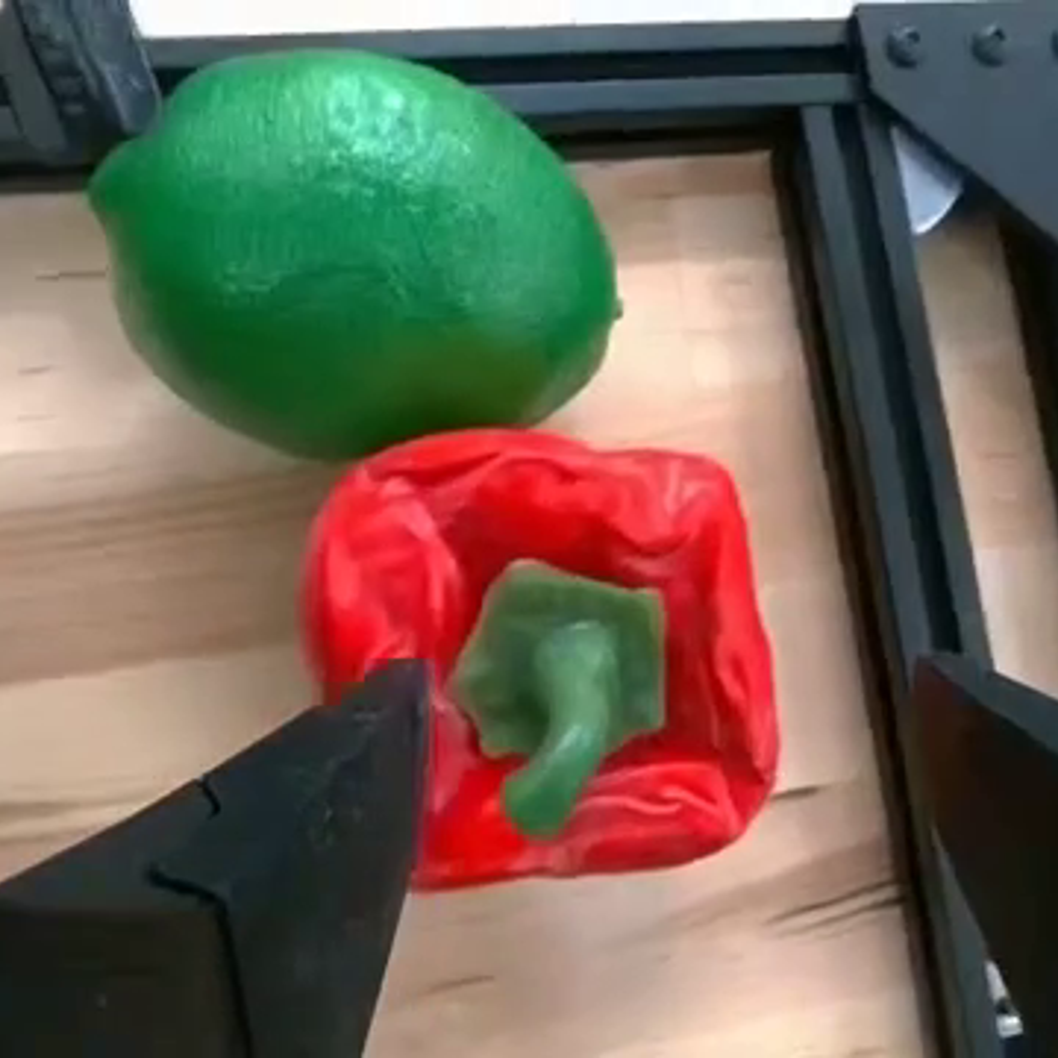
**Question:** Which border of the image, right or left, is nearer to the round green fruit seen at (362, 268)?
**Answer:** left

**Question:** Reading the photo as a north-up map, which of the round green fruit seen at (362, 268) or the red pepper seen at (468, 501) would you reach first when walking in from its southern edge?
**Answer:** the red pepper

